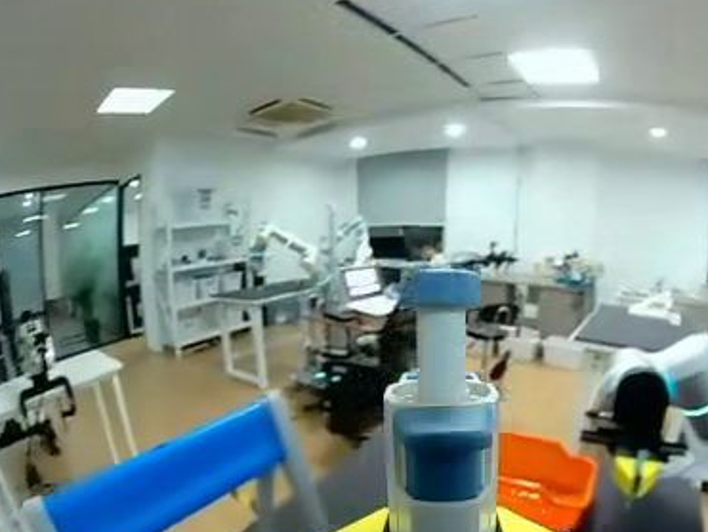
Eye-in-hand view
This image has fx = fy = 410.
Of the pair pixel (592, 235) and the pipette @ (439, 456), the one farther out is pixel (592, 235).
Ranking pixel (157, 338) and pixel (374, 21) by depth, the farther comes out as pixel (157, 338).
Pixel (275, 176) lies at roughly 5.65m from the camera.
Pixel (687, 161) appears at a camera distance of 3.71m.
The image puts pixel (208, 174) at a depth of 4.80m.
Relative to the camera, pixel (144, 105) sits at a depth of 3.26m.
As the crow flies, pixel (687, 161) to the pipette @ (439, 456) is 5.61m.
